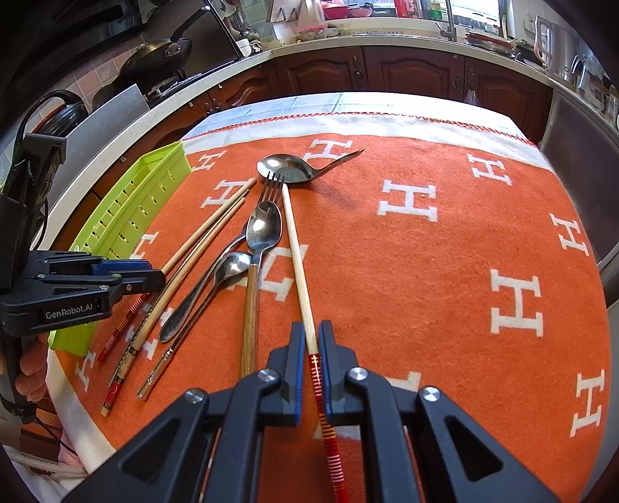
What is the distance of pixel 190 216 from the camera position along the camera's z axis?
21.9cm

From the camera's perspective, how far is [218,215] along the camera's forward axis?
0.203 meters

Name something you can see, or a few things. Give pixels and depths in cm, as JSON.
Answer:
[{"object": "orange cloth", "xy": [445, 271], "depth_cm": 13.2}]

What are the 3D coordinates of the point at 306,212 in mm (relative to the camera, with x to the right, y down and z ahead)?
(-3, -43, 184)

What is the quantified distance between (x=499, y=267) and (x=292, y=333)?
5.57 inches

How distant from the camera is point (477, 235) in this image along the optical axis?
0.460ft

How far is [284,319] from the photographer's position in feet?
0.455

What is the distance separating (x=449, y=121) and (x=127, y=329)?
0.441 metres

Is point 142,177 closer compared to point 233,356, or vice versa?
point 233,356

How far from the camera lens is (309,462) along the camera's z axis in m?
0.090

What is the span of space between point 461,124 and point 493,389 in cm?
31.3

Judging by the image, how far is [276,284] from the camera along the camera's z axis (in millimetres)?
153

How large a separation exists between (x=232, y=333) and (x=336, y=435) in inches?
3.44

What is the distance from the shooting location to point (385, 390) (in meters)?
0.068

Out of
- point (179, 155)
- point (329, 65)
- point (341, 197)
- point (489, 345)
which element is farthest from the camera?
point (329, 65)

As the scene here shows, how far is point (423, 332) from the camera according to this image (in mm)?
116

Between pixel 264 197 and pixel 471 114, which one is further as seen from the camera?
pixel 471 114

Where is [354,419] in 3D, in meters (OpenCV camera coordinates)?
(0.015, 0.051, 0.066)
